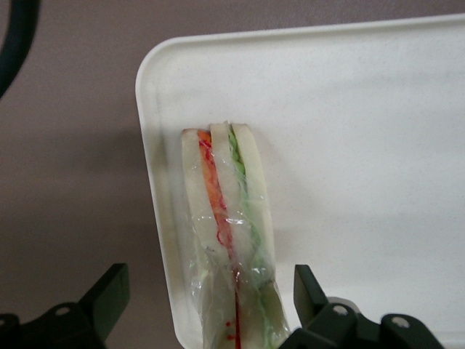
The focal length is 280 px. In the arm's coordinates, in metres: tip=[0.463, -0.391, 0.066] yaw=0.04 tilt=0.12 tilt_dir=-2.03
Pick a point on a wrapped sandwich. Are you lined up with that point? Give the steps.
Wrapped sandwich: at (231, 240)
Spot straight below the gripper: (213, 268)
Error right in the image: about 0.011 m
Error up in the image: about 0.017 m
Image right, in the arm's axes = (cos(yaw), sin(yaw)) = (cos(0.04), sin(0.04)) = (0.999, 0.040)
Image up, in the arm's axes = (-sin(yaw), cos(yaw)) = (-0.040, 0.999)
Move = error right * image right + error up * image up = 0.011 * (0.999, 0.040) + 0.017 * (-0.040, 0.999) = (0.010, 0.017) m
Goal = tip + move = (0.463, -0.391) + (0.010, 0.017) = (0.473, -0.374) m
Length of the move = sqrt(0.010^2 + 0.017^2) = 0.01972 m
Lined up (within 0.02 m)? 0.01972 < 0.02, so yes
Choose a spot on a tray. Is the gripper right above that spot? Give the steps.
Tray: at (362, 145)
Spot straight below the gripper: (213, 268)
Error right in the image: about 0.102 m
Error up in the image: about 0.061 m
Image right, in the arm's axes = (cos(yaw), sin(yaw)) = (cos(0.04), sin(0.04)) = (0.999, 0.040)
Image up, in the arm's axes = (-sin(yaw), cos(yaw)) = (-0.040, 0.999)
Move = error right * image right + error up * image up = 0.102 * (0.999, 0.040) + 0.061 * (-0.040, 0.999) = (0.099, 0.065) m
Goal = tip + move = (0.463, -0.391) + (0.099, 0.065) = (0.562, -0.326) m
Length of the move = sqrt(0.099^2 + 0.065^2) = 0.118 m
Lined up (within 0.02 m)? 0.118 >= 0.02, so no
